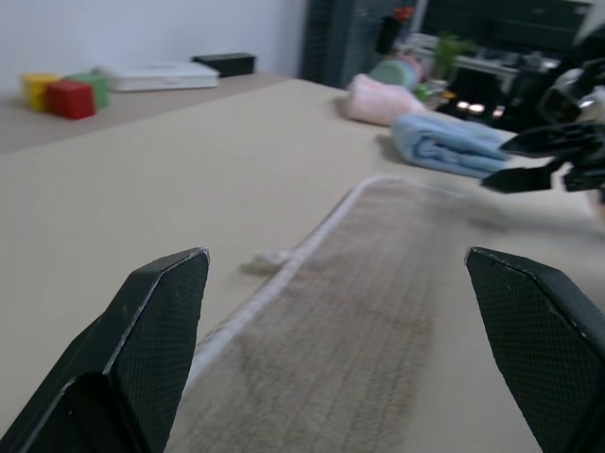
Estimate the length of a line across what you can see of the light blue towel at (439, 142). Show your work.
Physical span ≈ 16.1 cm
Opposite edges: (392, 133), (510, 157)
Apparent span = sqrt((510 - 392)^2 + (157 - 133)^2) = 120 px
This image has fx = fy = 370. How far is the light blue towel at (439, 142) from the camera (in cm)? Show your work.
Distance = focal length * physical span / apparent span = 370 * 16.1 / 120 = 49.6 cm
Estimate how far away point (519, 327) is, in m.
0.078
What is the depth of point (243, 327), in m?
0.215
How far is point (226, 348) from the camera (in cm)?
20.1
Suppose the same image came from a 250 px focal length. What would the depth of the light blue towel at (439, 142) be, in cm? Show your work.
Distance = focal length * physical span / apparent span = 250 * 16.1 / 120 = 33.5 cm
